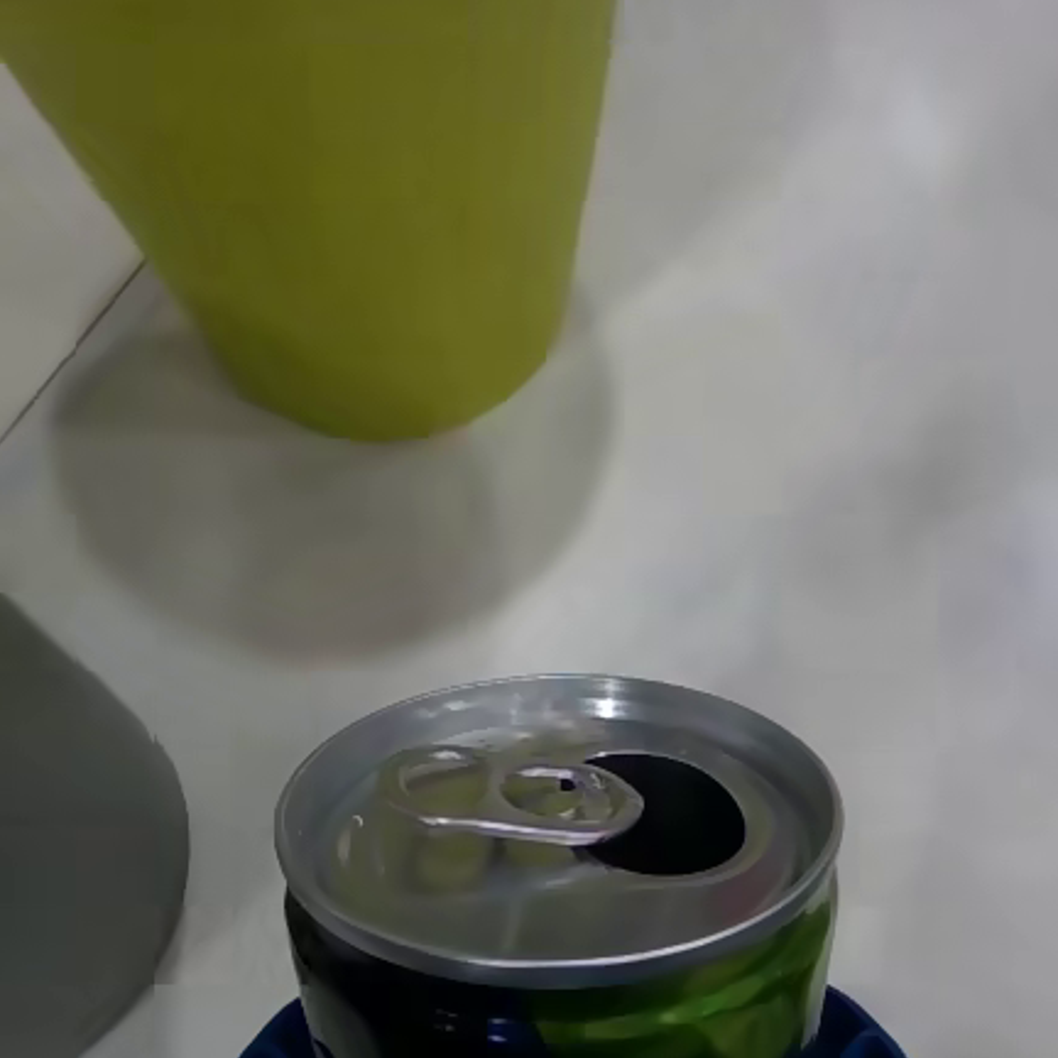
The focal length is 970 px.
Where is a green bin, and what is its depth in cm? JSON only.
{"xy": [344, 157], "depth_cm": 23.6}
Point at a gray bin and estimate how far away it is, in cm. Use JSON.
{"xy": [72, 846], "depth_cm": 24.7}
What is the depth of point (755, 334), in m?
0.414
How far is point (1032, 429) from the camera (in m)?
0.405
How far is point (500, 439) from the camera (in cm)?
39.5
